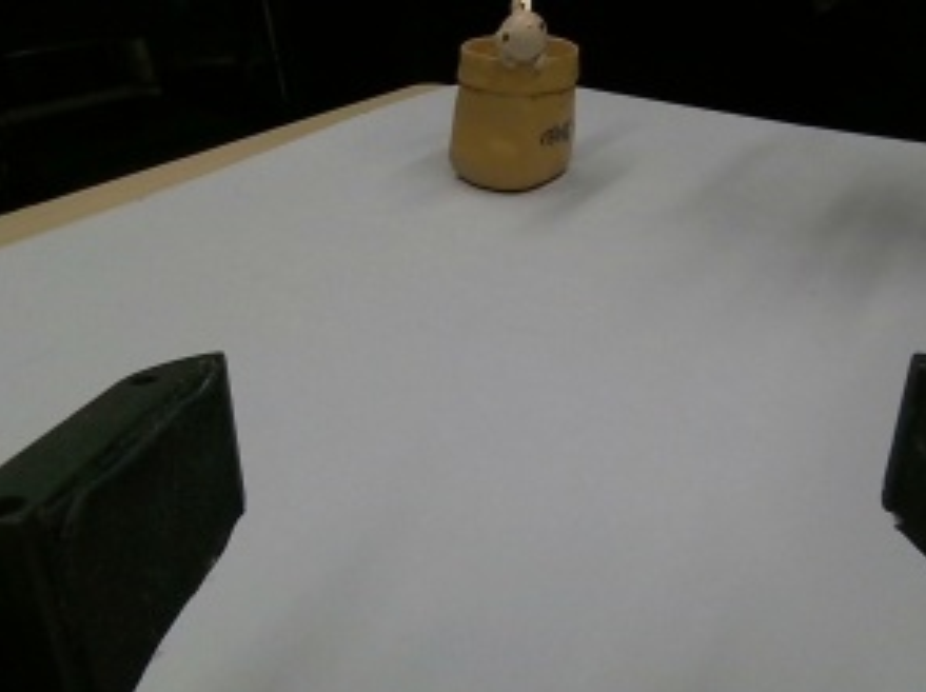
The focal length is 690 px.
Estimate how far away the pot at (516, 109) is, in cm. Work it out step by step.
Actual size: about 7.2 cm
Edge pixels: (458, 90), (574, 102)
Size in pixels = sqrt((574 - 458)^2 + (102 - 90)^2) = 117 px
Distance = focal length * actual size / size in pixels = 690 * 7.2 / 117 = 42.5 cm
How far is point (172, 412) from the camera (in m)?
0.079
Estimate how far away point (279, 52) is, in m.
1.361
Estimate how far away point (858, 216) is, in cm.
41.9
